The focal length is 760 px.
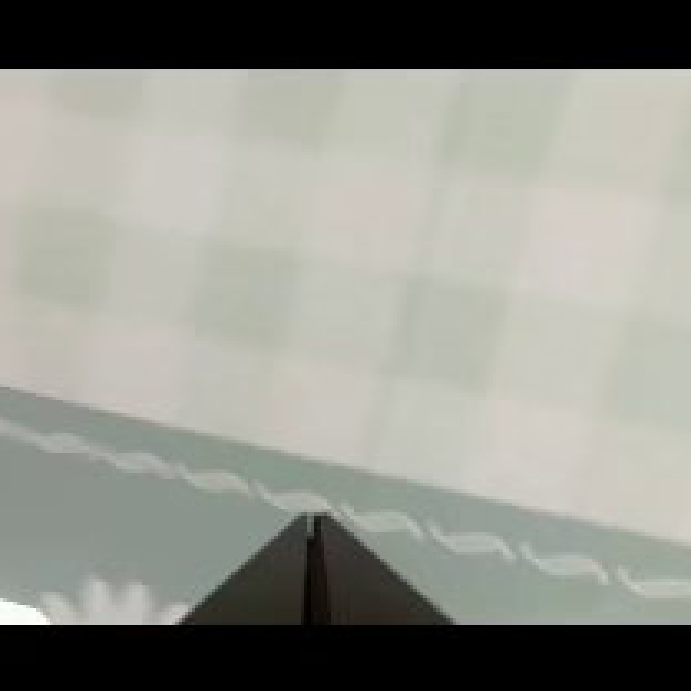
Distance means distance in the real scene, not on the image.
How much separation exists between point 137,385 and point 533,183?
7.02 inches

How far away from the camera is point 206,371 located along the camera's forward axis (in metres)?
0.314

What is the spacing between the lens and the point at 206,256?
1.013ft

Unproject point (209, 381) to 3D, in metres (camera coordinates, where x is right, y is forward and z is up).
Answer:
(-0.057, 0.314, -0.015)

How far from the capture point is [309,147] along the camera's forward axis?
0.983 feet

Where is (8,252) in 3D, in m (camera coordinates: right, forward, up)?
(-0.145, 0.323, 0.040)

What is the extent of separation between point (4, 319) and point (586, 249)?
0.242 m

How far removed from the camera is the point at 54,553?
337mm

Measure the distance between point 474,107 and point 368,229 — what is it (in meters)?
0.058

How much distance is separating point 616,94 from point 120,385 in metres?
0.222

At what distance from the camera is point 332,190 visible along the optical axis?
299mm

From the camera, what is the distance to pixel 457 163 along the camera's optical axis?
0.951ft

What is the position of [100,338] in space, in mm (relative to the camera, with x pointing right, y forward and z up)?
(-105, 320, 3)

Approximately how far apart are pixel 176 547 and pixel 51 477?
0.065 meters

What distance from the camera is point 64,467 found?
330mm

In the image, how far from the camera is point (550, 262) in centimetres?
28.6

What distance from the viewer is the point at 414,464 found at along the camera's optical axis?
0.988 feet

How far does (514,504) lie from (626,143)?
5.46 inches
